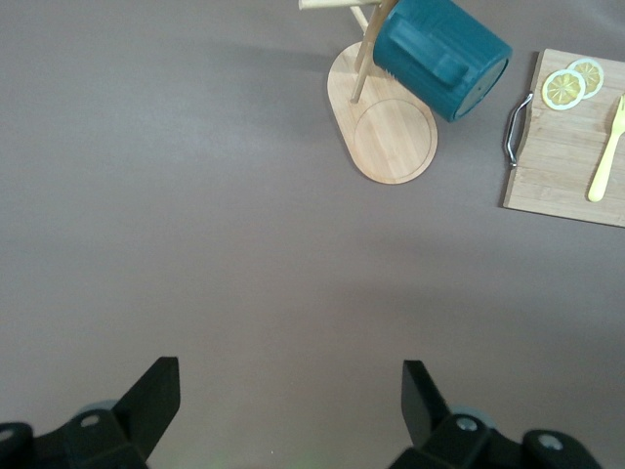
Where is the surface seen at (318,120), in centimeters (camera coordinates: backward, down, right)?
(-58.1, -18.1, 0.5)

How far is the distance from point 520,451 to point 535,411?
699mm

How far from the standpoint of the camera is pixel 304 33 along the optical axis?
0.562 meters

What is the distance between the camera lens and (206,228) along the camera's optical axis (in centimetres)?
60.5

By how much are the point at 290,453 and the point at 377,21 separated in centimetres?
67.6

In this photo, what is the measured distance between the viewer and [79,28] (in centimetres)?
55.8

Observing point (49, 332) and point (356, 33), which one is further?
point (49, 332)

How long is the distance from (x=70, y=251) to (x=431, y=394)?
0.652 metres

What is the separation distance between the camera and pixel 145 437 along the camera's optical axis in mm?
124

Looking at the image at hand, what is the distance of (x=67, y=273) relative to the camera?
614mm

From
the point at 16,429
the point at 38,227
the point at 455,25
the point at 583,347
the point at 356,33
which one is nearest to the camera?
the point at 16,429

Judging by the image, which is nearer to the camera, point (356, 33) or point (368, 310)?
point (356, 33)

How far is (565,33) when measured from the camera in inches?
22.16

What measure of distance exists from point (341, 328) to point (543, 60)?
1.686 feet

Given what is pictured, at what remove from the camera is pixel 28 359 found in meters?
0.636

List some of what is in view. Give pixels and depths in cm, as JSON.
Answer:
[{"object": "cup", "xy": [442, 54], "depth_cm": 30.3}]

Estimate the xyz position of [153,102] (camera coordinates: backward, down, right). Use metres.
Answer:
(-0.575, -0.208, -0.247)

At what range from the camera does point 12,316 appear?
2.047ft
